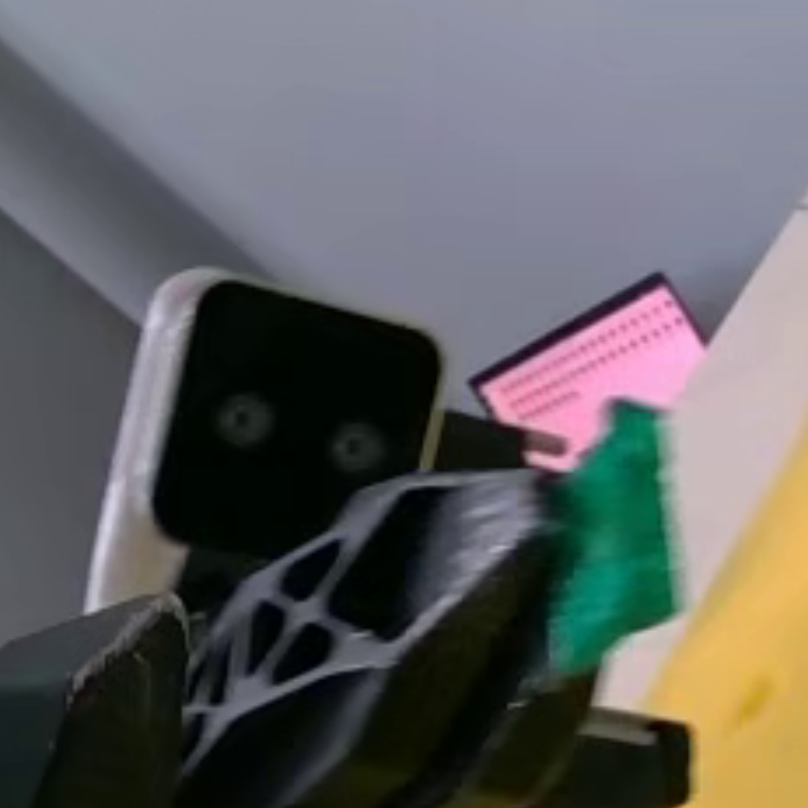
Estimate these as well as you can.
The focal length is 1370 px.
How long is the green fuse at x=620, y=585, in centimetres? 1.8
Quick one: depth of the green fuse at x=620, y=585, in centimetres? 10.0
